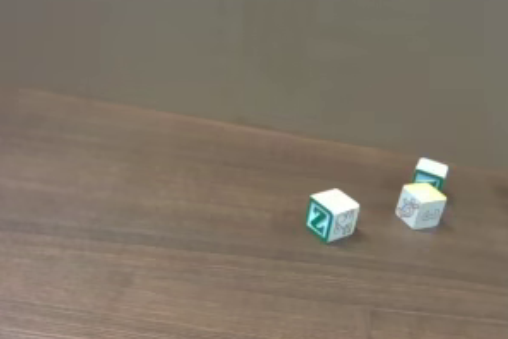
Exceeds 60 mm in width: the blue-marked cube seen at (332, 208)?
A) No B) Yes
A

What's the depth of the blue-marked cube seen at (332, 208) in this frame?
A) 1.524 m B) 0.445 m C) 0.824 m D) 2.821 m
B

